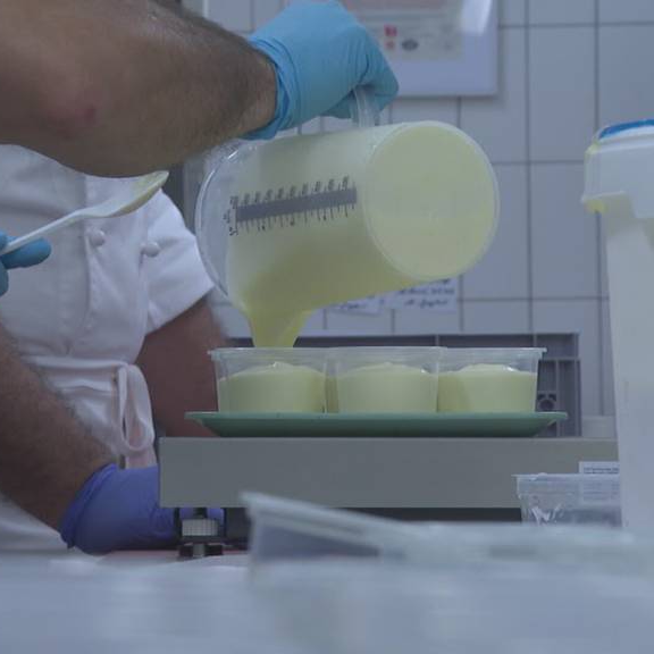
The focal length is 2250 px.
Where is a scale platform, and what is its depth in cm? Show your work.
Pixel: (368, 472)
Opposite edges: (161, 476), (615, 459)
Apparent size = sqrt((615 - 161)**2 + (476 - 459)**2) = 454 px
Actual size ~ 28.7 cm
Depth = focal length * actual size / apparent size = 2250 * 28.7 / 454 = 142.2 cm
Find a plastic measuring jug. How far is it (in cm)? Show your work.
Pixel: (343, 219)
Opposite edges: (201, 253), (494, 179)
Apparent size = sqrt((494 - 201)**2 + (253 - 179)**2) = 302 px
Actual size ~ 22.3 cm
Depth = focal length * actual size / apparent size = 2250 * 22.3 / 302 = 166.1 cm
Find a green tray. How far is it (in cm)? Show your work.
Pixel: (376, 426)
Opposite edges: (187, 416), (564, 419)
Apparent size = sqrt((564 - 187)**2 + (419 - 416)**2) = 377 px
Actual size ~ 24.5 cm
Depth = focal length * actual size / apparent size = 2250 * 24.5 / 377 = 146.2 cm
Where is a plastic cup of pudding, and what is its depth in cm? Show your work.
Pixel: (270, 379)
Opposite edges: (216, 378), (325, 380)
Apparent size = sqrt((325 - 216)**2 + (380 - 378)**2) = 109 px
Actual size ~ 7.5 cm
Depth = focal length * actual size / apparent size = 2250 * 7.5 / 109 = 154.8 cm
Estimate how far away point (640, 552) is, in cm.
86.3
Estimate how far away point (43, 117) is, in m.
1.479
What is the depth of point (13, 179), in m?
2.175
